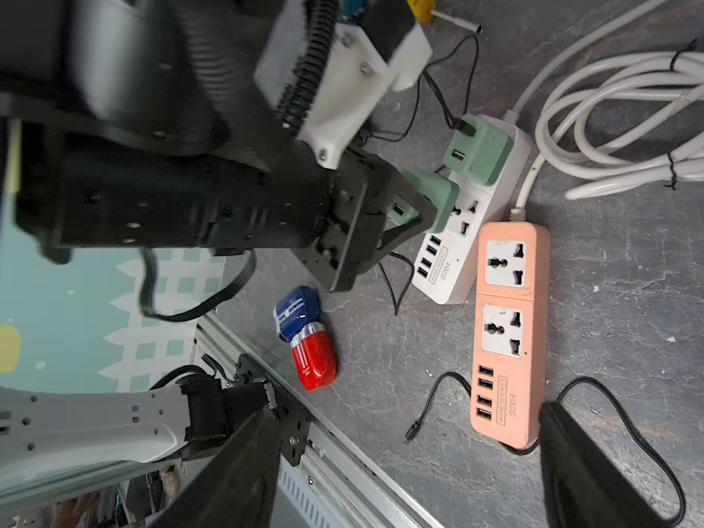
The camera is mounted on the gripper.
<question>What's the distance from my viewpoint to the orange power strip at x=508, y=330? No need to be exact. Use a full sentence.</question>
<answer>From the viewpoint of this photo, the orange power strip at x=508, y=330 is 0.27 m away.</answer>
<question>I need to know: is the white power strip at x=459, y=257 over 0.5 m from the camera?</question>
<answer>No.</answer>
<question>Need depth of pixel x=294, y=464 from the camera. No need to be exact. Use a full sentence.</question>
<answer>In this image, the depth of pixel x=294, y=464 is roughly 0.52 m.</answer>
